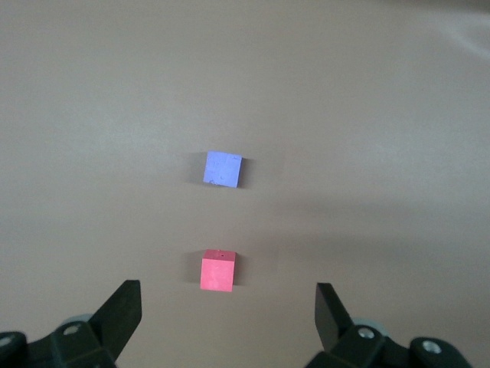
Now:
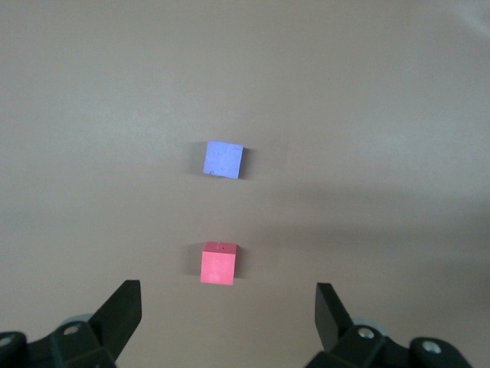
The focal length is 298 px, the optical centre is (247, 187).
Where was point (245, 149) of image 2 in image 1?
[244, 159]
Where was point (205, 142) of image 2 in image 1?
[205, 152]
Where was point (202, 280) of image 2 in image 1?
[202, 286]
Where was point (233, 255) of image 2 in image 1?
[232, 262]
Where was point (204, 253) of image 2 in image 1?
[203, 260]
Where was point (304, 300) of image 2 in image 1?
[302, 307]
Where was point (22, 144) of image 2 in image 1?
[28, 154]
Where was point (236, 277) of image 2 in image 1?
[235, 284]
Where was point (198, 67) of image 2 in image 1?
[199, 81]
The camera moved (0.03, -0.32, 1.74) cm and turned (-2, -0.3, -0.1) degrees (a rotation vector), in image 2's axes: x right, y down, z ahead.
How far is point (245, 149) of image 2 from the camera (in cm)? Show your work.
Match in image 1: (244, 159)
Lens distortion: small
Corrected for the turn = (244, 159) rotated by (2, 0.3, 0.1) degrees = (246, 148)
Parallax in x = 246 - 245 = 1 px, too small to triangulate
Depth: about 57.2 cm
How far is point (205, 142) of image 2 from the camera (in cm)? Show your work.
Match in image 1: (205, 152)
Lens distortion: small
Corrected for the turn = (205, 152) rotated by (2, 0.3, 0.1) degrees = (206, 141)
Parallax in x = 206 - 205 = 1 px, too small to triangulate
Depth: about 57.0 cm
